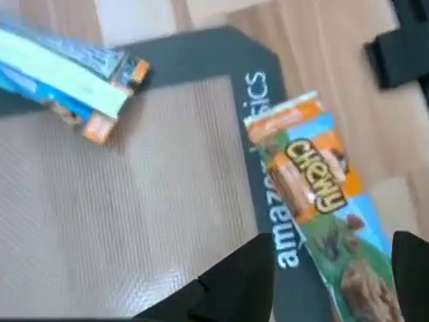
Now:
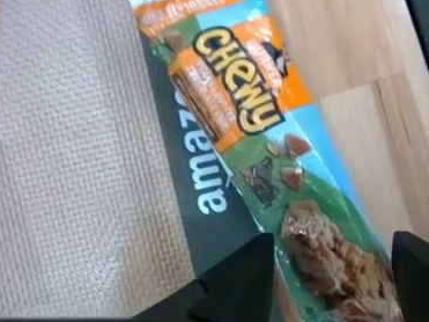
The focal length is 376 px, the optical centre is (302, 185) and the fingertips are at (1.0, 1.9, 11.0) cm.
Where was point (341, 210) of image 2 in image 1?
[386, 268]
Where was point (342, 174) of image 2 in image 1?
[386, 242]
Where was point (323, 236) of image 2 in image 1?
[373, 287]
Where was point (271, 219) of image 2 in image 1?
[333, 273]
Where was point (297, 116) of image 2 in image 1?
[356, 201]
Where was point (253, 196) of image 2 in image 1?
[321, 256]
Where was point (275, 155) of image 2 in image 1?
[340, 229]
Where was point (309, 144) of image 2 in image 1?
[364, 221]
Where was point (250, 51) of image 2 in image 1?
[323, 155]
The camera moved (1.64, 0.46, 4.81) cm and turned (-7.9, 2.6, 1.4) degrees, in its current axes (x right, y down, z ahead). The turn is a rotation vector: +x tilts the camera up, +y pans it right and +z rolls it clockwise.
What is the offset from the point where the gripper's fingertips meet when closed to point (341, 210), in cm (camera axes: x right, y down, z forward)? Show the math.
In image 1: (386, 268)
Lens distortion: small
Corrected for the turn = (386, 268) rotated by (7.9, -2.6, -1.4) degrees = (368, 213)
Parallax in x = 368 - 341 = 27 px
Pixels from centre = 368 - 302 = 66 px
Depth = (focal length × move right - pixels from centre × move ahead) / parallax = (376 × 1.64 - 66 × 4.81) / 27 = (616.64 - 317.46) / 27 = 299.18 / 27 = 11.1 cm
Right of the camera = (x - centre x) × depth / focal length = (341 - 302) × 11.1 / 376 = 1.2 cm
Down from the camera = (y - centre y) × depth / focal length = (210 - 185) × 11.1 / 376 = 0.7 cm
From the fingertips = (right, down, depth) - fingertips = (1.2, 0.7, 11.1) - (1.0, 1.9, 11.0) = (0.2, -1.2, 0.1) cm
Between the fingers? maybe
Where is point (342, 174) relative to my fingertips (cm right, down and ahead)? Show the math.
In image 1: (386, 242)
Lens distortion: small
Corrected for the turn = (386, 242) rotated by (7.9, -2.6, -1.4) degrees = (368, 188)
Parallax in x = 368 - 342 = 26 px
Pixels from centre = 368 - 302 = 66 px
Depth = (focal length × move right - pixels from centre × move ahead) / parallax = (376 × 1.64 - 66 × 4.81) / 26 = (616.64 - 317.46) / 26 = 299.18 / 26 = 11.5 cm
Right of the camera = (x - centre x) × depth / focal length = (342 - 302) × 11.5 / 376 = 1.2 cm
Down from the camera = (y - centre y) × depth / focal length = (174 - 185) × 11.5 / 376 = -0.3 cm
From the fingertips = (right, down, depth) - fingertips = (1.2, -0.3, 11.5) - (1.0, 1.9, 11.0) = (0.2, -2.2, 0.5) cm
Between the fingers? no
